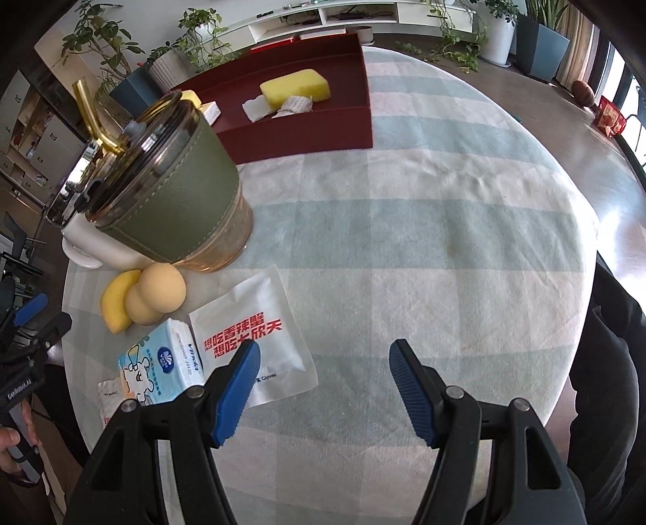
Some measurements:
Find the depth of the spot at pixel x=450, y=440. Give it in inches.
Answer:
approximately 2.0 in
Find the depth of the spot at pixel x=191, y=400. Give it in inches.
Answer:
approximately 2.7 in
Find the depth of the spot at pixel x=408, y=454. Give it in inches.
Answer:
approximately 4.3 in
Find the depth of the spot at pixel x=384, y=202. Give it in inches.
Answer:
approximately 6.4 in
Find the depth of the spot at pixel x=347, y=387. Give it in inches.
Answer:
approximately 5.1 in
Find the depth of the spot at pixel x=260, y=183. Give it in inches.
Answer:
approximately 7.5 in
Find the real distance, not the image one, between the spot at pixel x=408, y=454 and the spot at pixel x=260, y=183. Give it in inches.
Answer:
approximately 8.7 in
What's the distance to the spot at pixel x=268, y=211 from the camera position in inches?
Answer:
approximately 7.0 in
